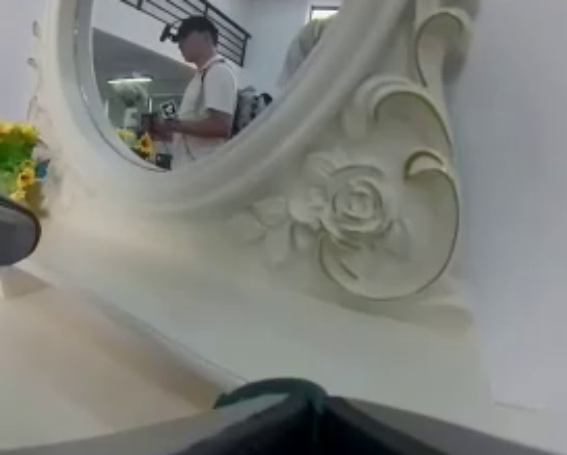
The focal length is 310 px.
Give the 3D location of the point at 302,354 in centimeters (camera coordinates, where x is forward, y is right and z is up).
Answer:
(20.7, 1.2, -8.8)

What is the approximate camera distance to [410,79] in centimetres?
22.3

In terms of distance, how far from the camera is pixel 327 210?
0.264 metres

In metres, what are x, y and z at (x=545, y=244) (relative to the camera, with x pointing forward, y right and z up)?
(0.212, 0.221, -0.012)

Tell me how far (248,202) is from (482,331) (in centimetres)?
25.1

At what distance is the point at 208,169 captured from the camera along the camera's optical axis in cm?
29.9

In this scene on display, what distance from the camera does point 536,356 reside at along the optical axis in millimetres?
226

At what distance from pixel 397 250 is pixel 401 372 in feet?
0.324

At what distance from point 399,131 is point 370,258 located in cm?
10.7

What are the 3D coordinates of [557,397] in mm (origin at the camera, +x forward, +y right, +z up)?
(221, 276, -173)

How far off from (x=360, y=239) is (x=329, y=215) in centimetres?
3.4

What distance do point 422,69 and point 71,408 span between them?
1.335 feet

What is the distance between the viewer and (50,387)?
24.4 centimetres

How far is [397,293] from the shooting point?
0.821 feet

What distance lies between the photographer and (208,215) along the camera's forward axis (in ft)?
1.040

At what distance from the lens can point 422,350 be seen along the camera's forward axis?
219mm

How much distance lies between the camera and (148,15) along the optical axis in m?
3.891

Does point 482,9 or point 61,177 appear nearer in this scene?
point 482,9

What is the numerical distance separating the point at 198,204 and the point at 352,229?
0.159 meters

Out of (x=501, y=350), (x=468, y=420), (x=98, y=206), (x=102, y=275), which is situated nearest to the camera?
(x=468, y=420)

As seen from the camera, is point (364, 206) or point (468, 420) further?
point (364, 206)

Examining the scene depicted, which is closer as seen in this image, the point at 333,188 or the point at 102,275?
the point at 333,188

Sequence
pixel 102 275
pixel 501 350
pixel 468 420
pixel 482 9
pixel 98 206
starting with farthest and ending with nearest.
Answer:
1. pixel 98 206
2. pixel 102 275
3. pixel 501 350
4. pixel 482 9
5. pixel 468 420
